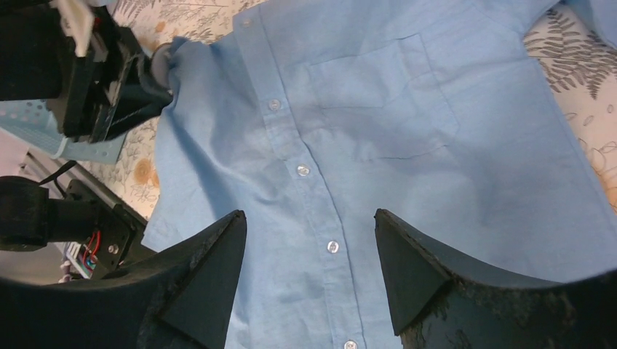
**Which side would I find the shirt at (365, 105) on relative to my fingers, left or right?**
right

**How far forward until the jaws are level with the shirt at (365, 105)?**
~17.4 cm

